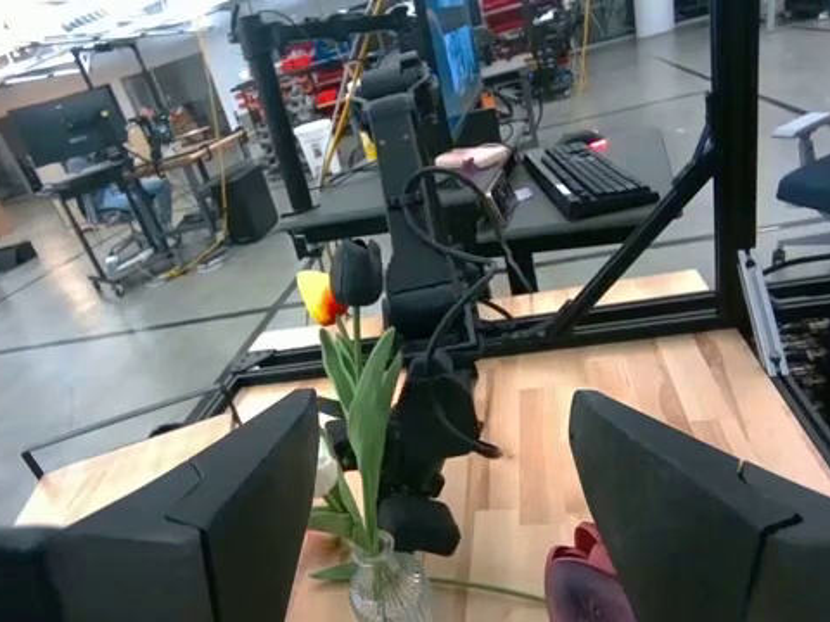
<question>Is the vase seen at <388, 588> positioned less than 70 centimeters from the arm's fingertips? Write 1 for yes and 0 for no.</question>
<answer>1</answer>
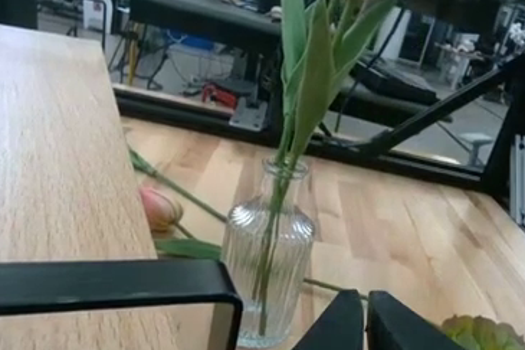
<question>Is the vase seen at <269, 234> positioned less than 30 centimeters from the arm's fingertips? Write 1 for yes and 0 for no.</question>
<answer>1</answer>
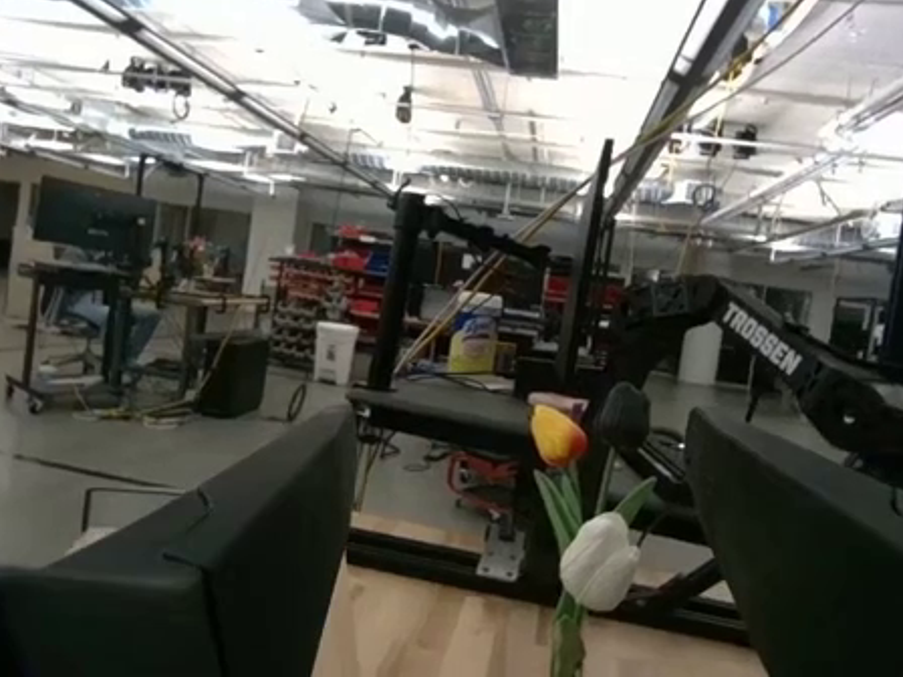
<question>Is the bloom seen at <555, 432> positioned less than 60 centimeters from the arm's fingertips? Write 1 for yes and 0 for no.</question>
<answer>1</answer>
